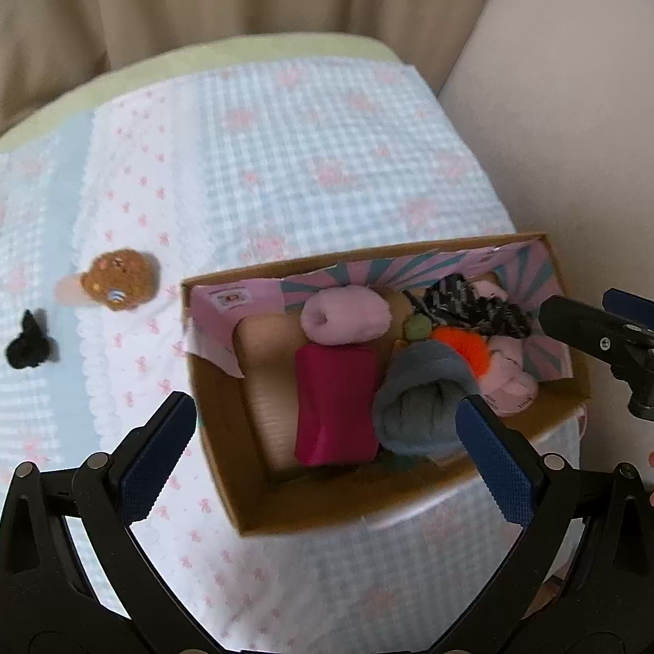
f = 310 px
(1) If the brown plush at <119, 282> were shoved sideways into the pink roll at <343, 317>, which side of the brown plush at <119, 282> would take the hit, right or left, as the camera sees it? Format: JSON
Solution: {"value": "right"}
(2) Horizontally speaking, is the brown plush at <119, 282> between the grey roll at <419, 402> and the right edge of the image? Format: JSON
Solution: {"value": "no"}
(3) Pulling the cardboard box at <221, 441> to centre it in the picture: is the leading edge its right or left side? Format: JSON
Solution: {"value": "right"}
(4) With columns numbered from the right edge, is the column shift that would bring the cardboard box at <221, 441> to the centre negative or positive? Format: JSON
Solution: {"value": "negative"}
